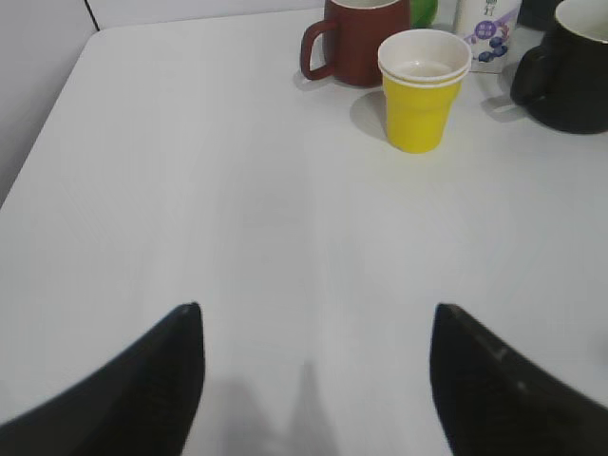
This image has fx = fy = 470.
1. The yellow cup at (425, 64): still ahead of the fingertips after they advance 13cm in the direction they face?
yes
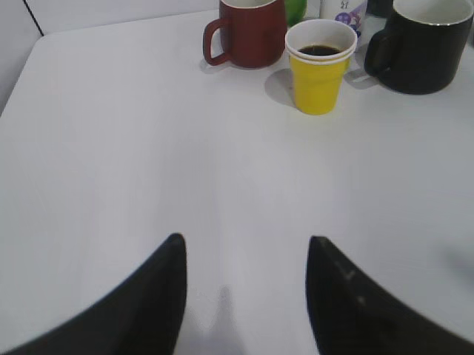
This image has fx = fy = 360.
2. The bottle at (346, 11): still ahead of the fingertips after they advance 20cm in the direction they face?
yes
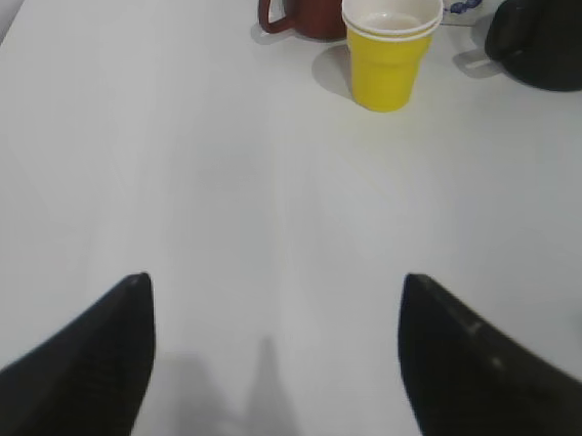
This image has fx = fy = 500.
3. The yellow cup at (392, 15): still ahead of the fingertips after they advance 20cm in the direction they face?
yes
